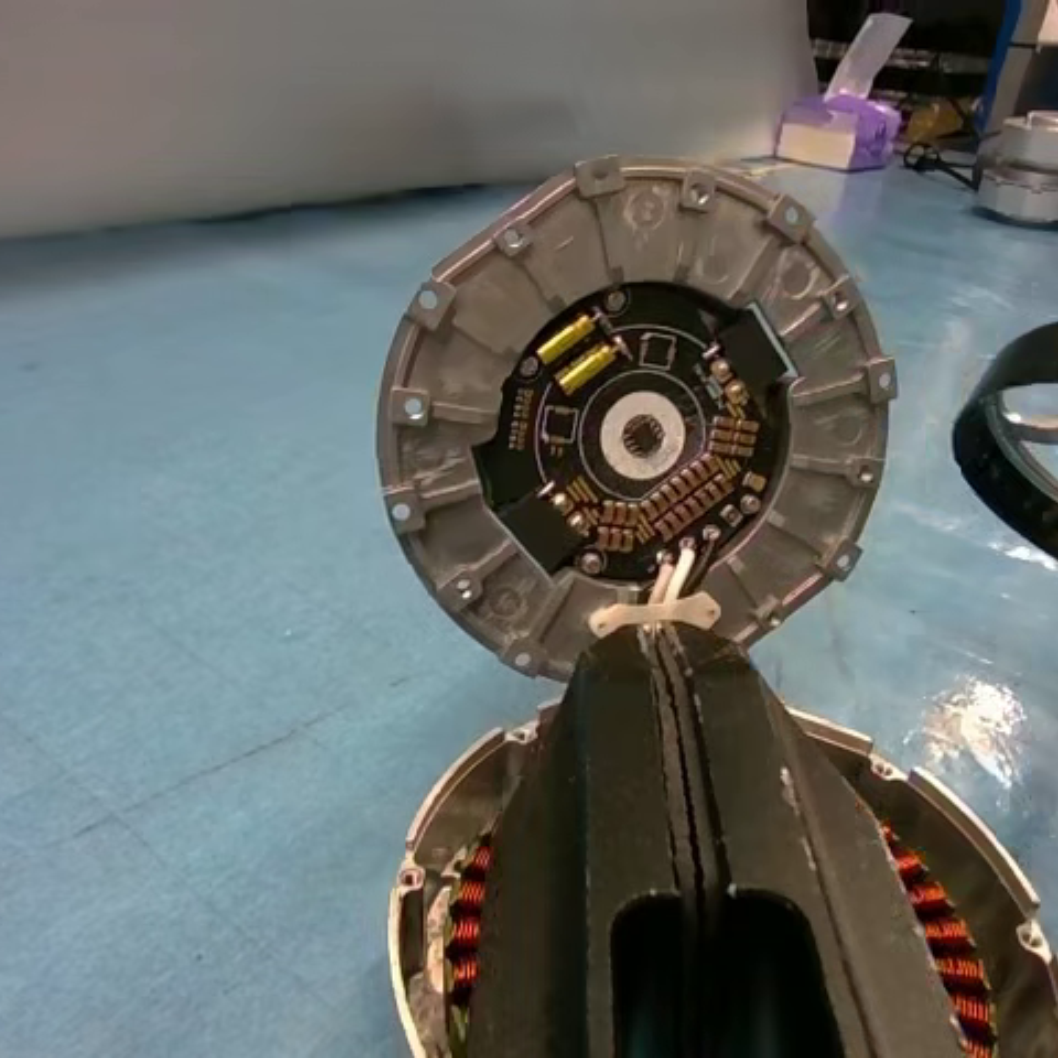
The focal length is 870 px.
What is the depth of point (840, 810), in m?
0.071
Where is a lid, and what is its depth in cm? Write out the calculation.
Location: (640, 373)
Edges: (413, 562), (852, 283)
Span in the image = sqrt((852 - 413)**2 + (562 - 283)**2) = 520 px
Real span ~ 8.4 cm
Depth = focal length * real span / span in the image = 870 * 8.4 / 520 = 14.1 cm
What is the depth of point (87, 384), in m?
0.329
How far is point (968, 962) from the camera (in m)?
0.127
